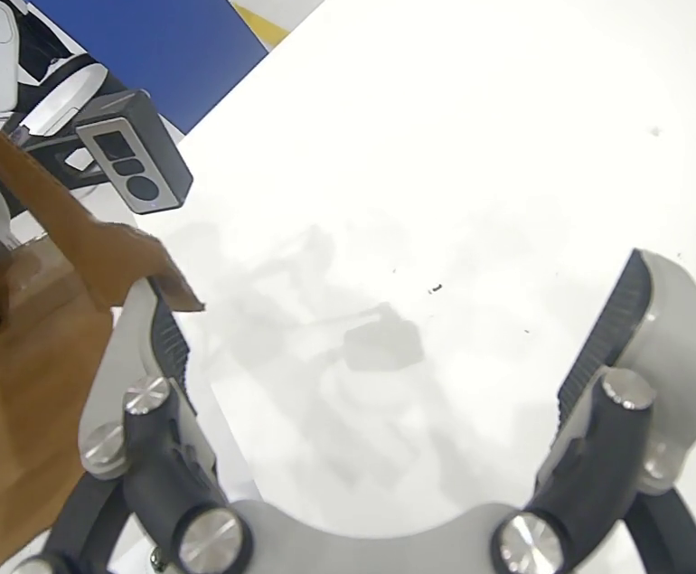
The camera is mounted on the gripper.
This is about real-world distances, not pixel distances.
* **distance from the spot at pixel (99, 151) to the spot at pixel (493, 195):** 289 mm.
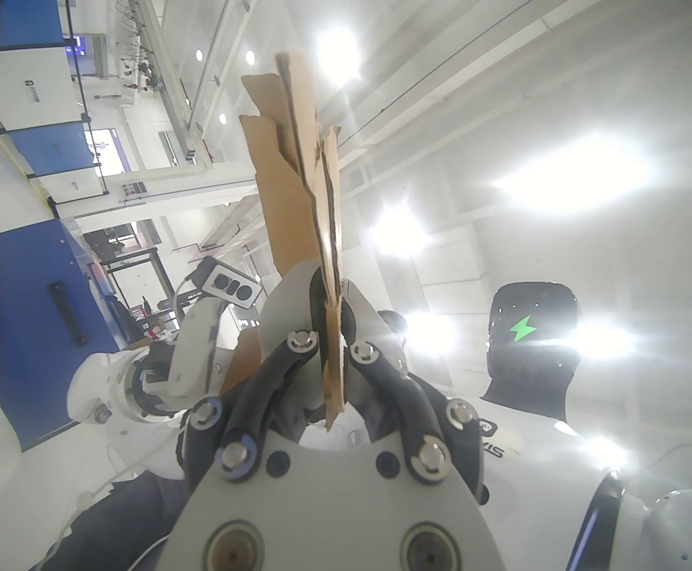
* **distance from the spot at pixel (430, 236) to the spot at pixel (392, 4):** 3719 mm.
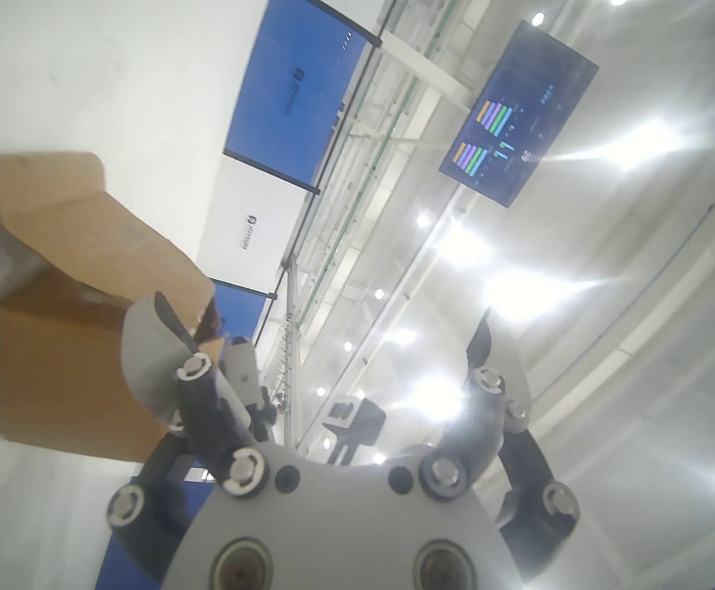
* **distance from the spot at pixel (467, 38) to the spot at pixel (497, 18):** 433 mm.
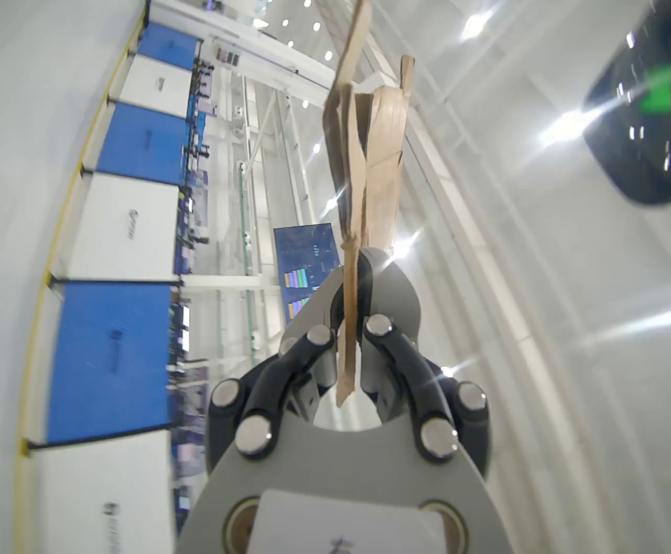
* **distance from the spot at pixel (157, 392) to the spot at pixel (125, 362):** 444 mm.
